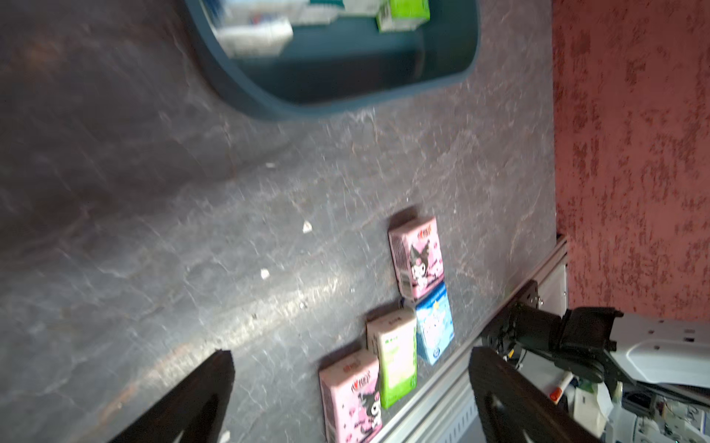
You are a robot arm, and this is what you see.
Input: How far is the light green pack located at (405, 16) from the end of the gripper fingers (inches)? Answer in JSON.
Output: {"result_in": 10.4}
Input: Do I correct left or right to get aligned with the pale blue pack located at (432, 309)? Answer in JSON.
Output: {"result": "right"}
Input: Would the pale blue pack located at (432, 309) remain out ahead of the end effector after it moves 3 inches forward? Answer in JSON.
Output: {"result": true}
